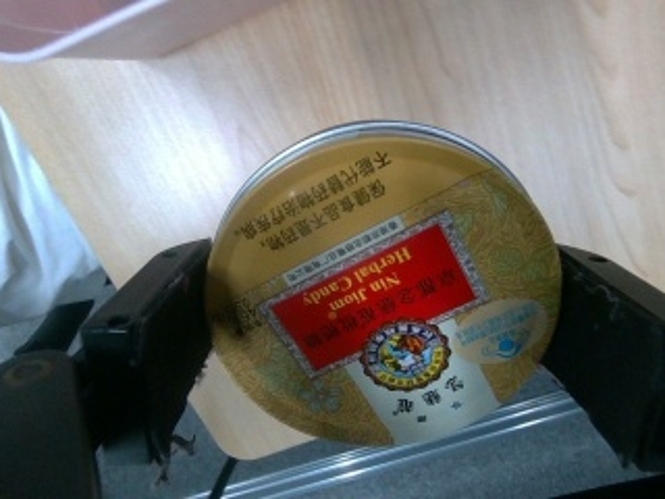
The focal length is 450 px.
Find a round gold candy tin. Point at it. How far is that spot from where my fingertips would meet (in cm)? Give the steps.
Where the fingertips would meet: at (365, 275), depth ≈ 11.2 cm
Round gold candy tin: at (383, 265), depth ≈ 8.2 cm
Forward = object depth − fingertip depth = 8.2 − 11.2 = -3.0 cm
Right of the fingertips ≈ 0.1 cm
Down from the fingertips ≈ -0.4 cm
Straight-line distance = √(forward² + right² + down²) = √((-3.0)² + 0.1² + (-0.4)²) = 3.0 cm
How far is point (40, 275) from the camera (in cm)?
34.9
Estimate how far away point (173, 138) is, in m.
0.277
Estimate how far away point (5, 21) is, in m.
0.163
